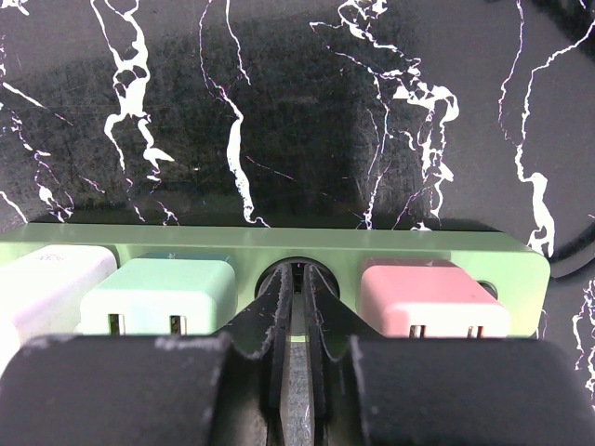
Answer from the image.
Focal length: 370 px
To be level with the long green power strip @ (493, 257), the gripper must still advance 0.7 cm.
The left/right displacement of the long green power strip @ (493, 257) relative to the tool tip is 8.3 cm right.
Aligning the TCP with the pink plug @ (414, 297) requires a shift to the right.
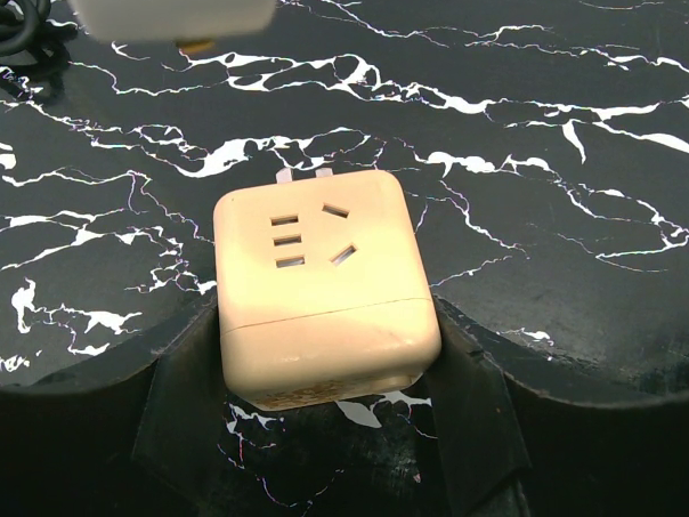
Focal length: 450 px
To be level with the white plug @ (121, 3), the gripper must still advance 19.5 cm.
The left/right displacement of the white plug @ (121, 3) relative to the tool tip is 12.7 cm left.
